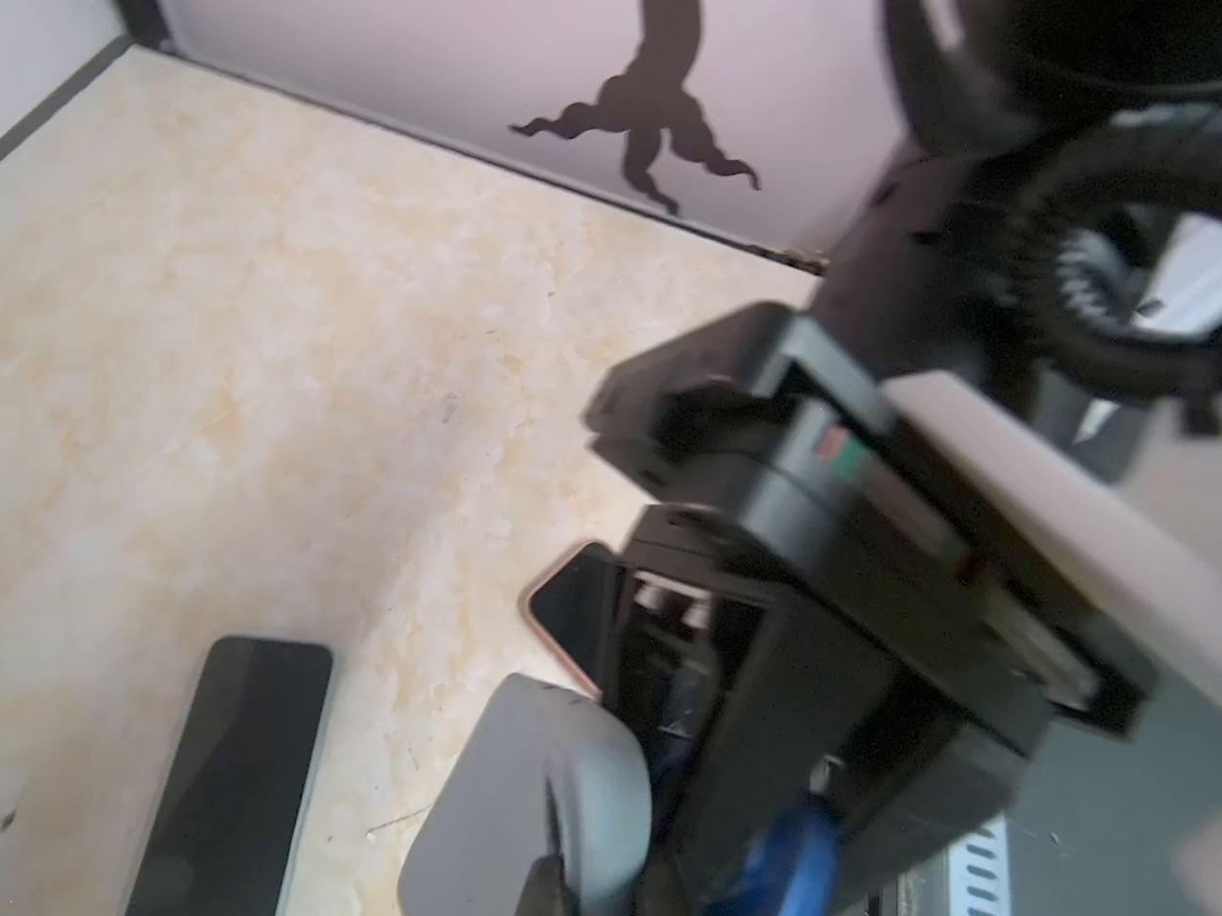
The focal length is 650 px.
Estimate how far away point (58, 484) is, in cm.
41.2
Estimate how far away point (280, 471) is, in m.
0.439
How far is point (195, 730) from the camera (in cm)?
35.5
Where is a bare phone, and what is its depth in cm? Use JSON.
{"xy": [227, 824], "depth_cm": 33.8}
